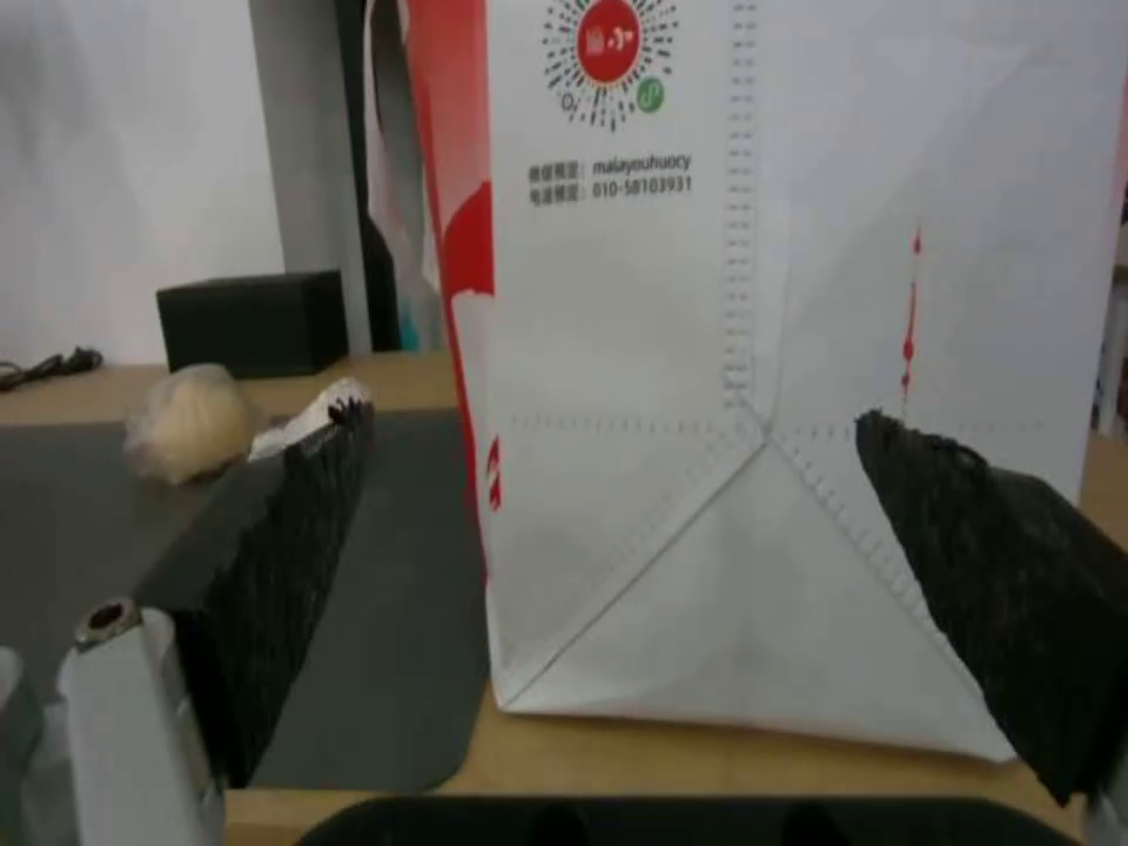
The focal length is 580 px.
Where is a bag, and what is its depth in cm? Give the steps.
Pixel: (738, 225)
Endpoints: (458, 380), (1092, 380)
Size in pixels = 1092 - 458 = 634 px
Real size ≈ 21.8 cm
Distance from the camera = focal length · real size / size in pixels = 580 · 21.8 / 634 = 19.9 cm
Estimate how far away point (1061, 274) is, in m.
0.172
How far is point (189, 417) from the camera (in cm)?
46.3
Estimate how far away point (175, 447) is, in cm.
45.6
